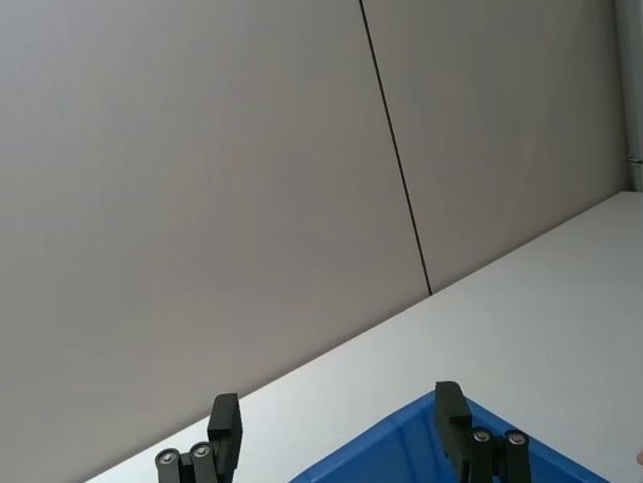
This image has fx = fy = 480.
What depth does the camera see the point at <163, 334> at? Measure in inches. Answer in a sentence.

In camera coordinates, the point at <163, 334> has a depth of 19.2 inches.

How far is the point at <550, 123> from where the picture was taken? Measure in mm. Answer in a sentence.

The z-distance from the camera to the point at <550, 123> is 689 millimetres.

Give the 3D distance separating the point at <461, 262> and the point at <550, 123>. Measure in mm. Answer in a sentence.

The straight-line distance between the point at <461, 262> and the point at <550, 123> is 241 millimetres.

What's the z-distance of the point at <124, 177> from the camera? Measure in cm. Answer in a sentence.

The distance between the lens and the point at <124, 177> is 45.9 centimetres.

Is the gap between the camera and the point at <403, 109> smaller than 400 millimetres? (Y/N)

N

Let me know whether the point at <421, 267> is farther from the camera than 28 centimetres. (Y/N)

Y

